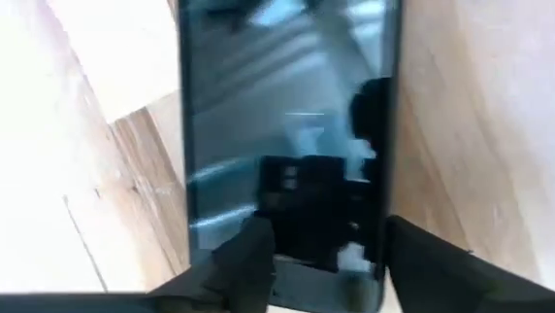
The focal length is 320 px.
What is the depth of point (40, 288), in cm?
14.5
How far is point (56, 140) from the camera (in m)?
0.130
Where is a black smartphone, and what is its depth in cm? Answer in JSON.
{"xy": [288, 66], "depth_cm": 9.6}
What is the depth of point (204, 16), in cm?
9.9
